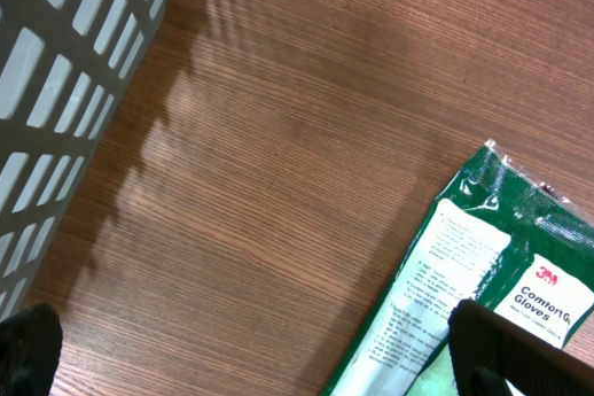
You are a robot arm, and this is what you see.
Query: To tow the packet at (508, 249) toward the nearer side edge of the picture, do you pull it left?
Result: No
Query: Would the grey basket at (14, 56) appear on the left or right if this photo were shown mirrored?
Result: Right
